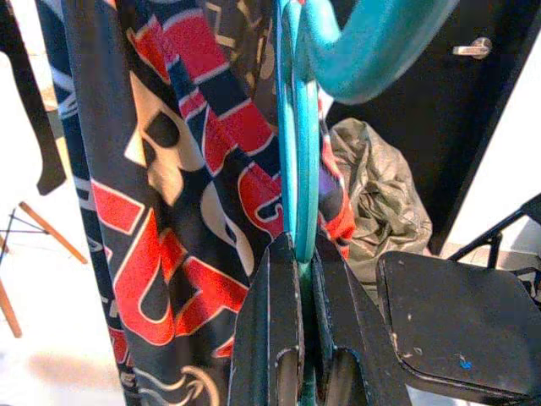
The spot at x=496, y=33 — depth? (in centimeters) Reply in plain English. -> Close to 101.4 centimetres.
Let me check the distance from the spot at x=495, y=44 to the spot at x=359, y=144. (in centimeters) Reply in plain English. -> I get 49.4 centimetres.
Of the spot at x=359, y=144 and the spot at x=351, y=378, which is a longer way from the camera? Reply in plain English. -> My answer is the spot at x=359, y=144.
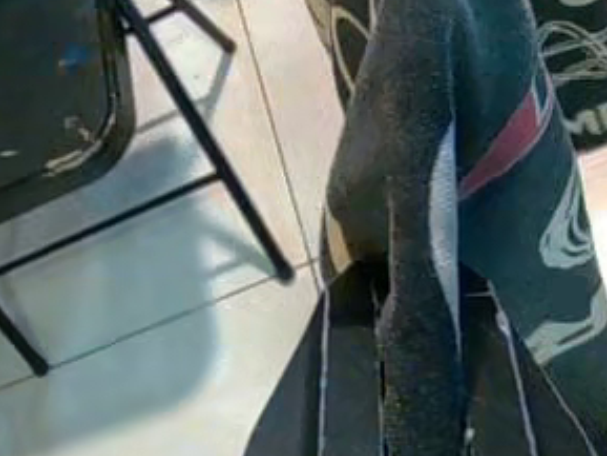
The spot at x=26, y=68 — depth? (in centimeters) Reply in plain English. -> Close to 92.1 centimetres.
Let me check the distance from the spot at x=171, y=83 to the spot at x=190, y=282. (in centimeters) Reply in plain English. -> I get 28.5 centimetres.
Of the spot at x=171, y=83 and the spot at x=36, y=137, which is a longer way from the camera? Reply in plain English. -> My answer is the spot at x=171, y=83.
